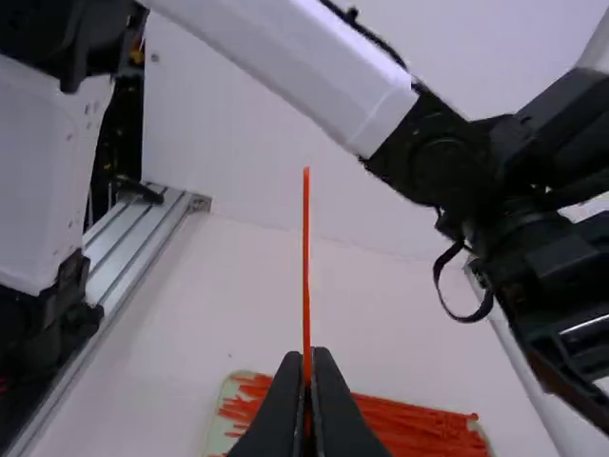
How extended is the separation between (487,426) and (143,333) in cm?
51.8

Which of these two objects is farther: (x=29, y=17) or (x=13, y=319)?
(x=13, y=319)

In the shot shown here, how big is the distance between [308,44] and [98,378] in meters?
0.463

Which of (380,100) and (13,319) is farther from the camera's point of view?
(13,319)

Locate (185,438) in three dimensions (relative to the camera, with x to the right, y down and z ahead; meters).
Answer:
(-0.139, 0.236, 0.425)

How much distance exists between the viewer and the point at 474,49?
664mm

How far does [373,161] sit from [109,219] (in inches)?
23.53

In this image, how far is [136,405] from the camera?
1.457 feet

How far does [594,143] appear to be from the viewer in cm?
21.2

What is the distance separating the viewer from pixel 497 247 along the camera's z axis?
21.4 centimetres

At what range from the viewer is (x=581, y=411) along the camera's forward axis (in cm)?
16.8

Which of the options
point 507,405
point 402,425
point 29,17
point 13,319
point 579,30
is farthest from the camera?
point 579,30

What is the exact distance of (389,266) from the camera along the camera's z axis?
33.04 inches

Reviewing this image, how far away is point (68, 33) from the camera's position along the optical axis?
0.668 feet

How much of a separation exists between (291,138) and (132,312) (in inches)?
17.21

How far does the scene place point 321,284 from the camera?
28.54 inches

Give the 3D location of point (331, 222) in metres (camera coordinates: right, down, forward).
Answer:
(0.059, -0.024, 0.852)
